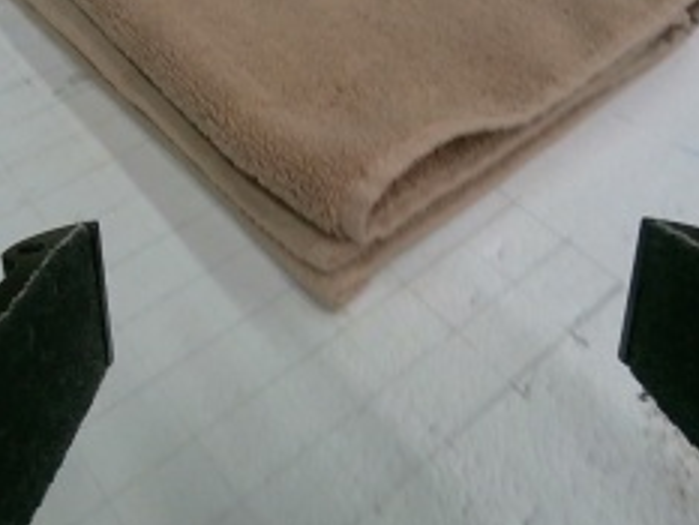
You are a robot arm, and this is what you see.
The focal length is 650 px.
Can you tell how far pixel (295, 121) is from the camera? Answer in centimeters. The depth is 18.6 cm.
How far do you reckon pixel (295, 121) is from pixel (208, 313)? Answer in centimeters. Approximately 6.0 cm.
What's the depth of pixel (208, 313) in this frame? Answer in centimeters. 17.8 cm from the camera.
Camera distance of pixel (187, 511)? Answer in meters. Estimated at 0.148 m.
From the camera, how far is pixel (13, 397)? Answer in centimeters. Roughly 7.2 cm.
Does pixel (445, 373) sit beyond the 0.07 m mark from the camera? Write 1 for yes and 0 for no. 1
